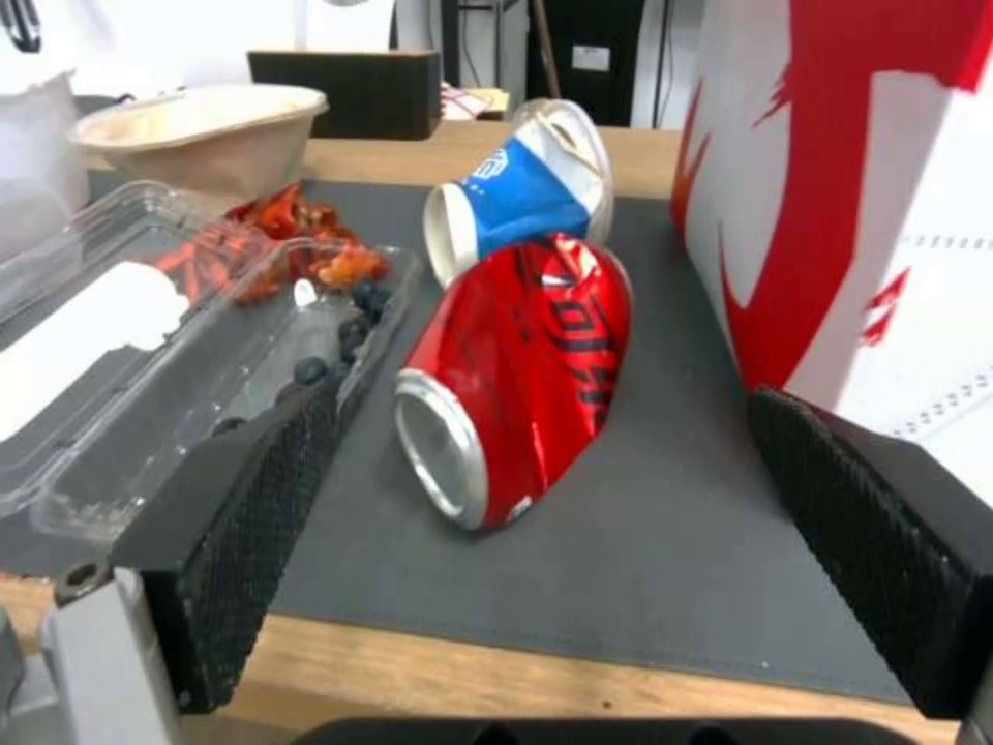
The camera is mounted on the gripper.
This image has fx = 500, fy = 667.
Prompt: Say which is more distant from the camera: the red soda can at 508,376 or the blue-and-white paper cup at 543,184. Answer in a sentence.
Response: Measured from the camera, the farther of the red soda can at 508,376 and the blue-and-white paper cup at 543,184 is the blue-and-white paper cup.

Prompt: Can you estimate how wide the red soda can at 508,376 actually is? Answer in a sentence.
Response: A gripper closing on the red soda can at 508,376 needs an opening of about 9.8 centimetres.

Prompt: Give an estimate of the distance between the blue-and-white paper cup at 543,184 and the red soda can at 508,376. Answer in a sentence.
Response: From the blue-and-white paper cup at 543,184 to the red soda can at 508,376 it is 17.3 centimetres.

